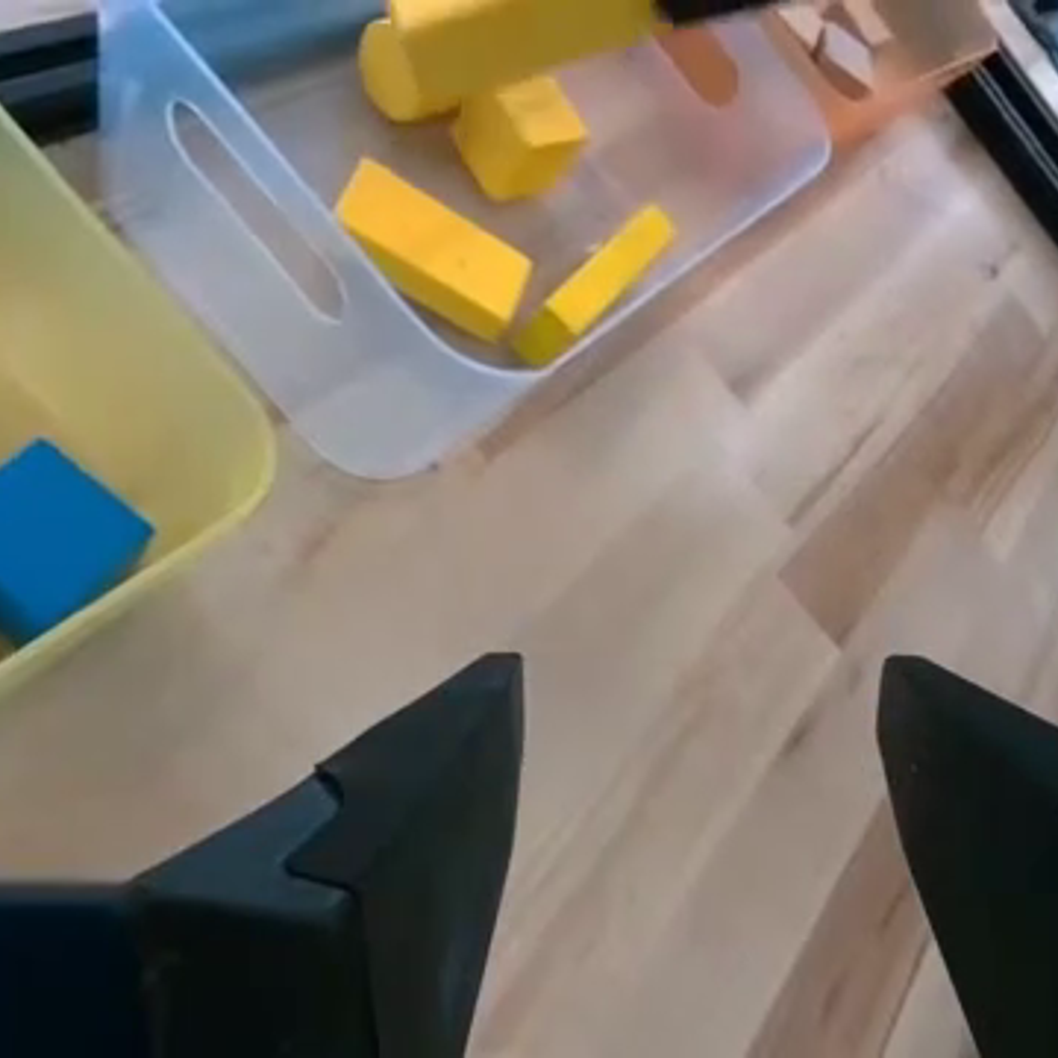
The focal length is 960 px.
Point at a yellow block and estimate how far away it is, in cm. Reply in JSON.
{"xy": [445, 263], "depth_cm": 28.9}
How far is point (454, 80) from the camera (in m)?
0.297
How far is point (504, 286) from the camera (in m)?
0.298
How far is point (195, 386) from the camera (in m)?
0.193
